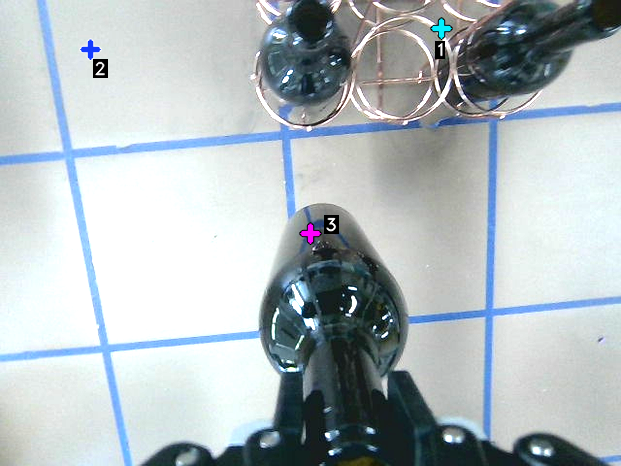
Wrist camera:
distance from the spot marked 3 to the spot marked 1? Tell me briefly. Roughly 0.351 metres in a straight line.
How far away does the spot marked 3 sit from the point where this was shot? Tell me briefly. Estimated at 0.254 metres.
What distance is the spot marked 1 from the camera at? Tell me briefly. 0.488 metres.
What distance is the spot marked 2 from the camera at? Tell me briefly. Close to 0.479 metres.
